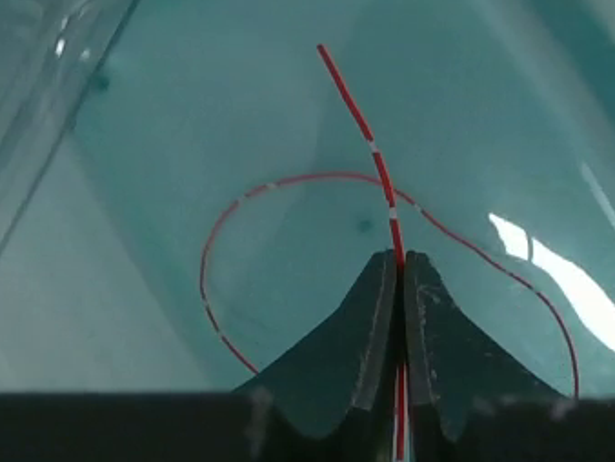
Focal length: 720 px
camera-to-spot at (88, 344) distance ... 34.0 cm.
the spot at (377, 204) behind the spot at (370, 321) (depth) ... 20.4 cm.
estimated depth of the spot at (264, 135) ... 31.6 cm.
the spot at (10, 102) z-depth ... 31.8 cm.
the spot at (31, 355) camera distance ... 34.6 cm.
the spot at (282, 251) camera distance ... 31.8 cm.
